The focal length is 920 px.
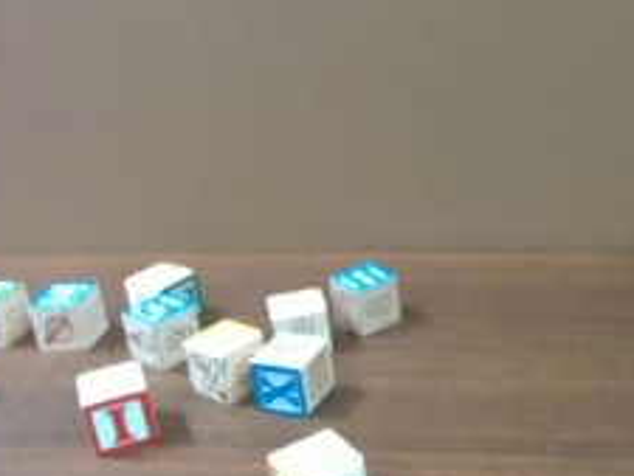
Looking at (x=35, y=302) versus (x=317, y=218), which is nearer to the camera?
(x=35, y=302)

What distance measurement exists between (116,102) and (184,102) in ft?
0.156

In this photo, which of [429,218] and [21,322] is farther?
[429,218]

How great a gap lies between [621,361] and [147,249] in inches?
14.75

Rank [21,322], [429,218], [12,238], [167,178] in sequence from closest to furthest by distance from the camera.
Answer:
[21,322]
[429,218]
[167,178]
[12,238]

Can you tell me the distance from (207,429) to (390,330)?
12.3cm

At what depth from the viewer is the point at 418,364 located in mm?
505

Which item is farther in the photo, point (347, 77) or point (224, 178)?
point (224, 178)

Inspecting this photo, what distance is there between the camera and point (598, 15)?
0.557 m

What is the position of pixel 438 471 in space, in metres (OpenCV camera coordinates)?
(0.056, 0.107, 0.414)

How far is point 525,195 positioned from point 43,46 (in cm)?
33.8

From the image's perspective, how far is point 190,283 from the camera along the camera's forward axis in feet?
1.895

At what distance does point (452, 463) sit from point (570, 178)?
261 millimetres

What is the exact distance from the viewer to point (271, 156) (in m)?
0.659

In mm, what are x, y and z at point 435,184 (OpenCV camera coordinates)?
(83, -37, 633)

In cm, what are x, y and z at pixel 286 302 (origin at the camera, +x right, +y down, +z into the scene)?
(-1.4, 3.6, 52.9)

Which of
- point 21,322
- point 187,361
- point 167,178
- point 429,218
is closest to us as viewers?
point 187,361

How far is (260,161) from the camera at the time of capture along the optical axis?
2.172 feet

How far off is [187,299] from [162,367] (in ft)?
0.131

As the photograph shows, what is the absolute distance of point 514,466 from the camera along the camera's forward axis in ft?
1.337

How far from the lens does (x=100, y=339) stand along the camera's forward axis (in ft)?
1.921

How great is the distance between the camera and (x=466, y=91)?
1.970 feet

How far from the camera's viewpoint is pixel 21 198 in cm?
72.5
